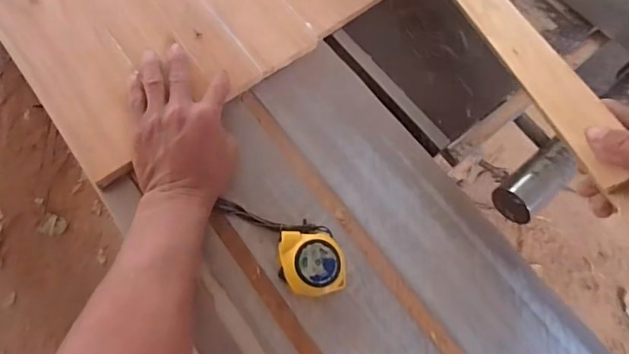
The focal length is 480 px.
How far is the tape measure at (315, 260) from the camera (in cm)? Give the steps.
Edge pixels: (278, 264), (345, 264)
Real size ~ 6.2 cm
Size in pixels = 345 - 278 = 67 px
Distance from the camera = focal length * real size / size in pixels = 480 * 6.2 / 67 = 44.4 cm
